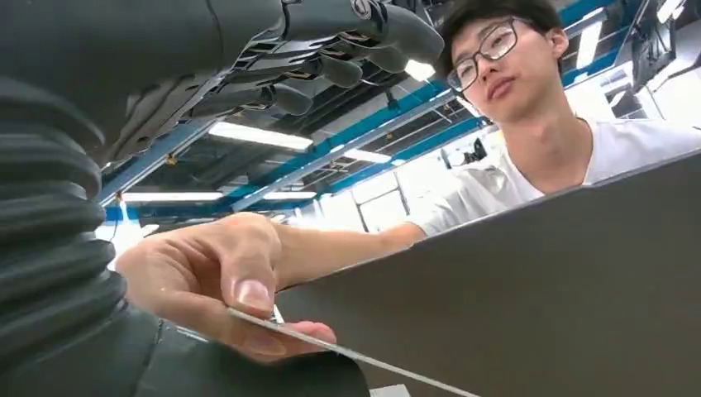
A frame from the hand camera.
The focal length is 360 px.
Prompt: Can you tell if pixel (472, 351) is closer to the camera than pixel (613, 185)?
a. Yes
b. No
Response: b

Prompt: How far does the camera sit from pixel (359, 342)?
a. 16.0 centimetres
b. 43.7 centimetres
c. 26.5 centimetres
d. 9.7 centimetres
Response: c

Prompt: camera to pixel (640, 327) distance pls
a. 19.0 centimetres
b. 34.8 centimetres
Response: a

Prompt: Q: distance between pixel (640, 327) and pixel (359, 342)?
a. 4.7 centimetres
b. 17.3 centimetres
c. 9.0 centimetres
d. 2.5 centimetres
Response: b

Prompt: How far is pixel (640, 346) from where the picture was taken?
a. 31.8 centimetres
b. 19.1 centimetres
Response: b

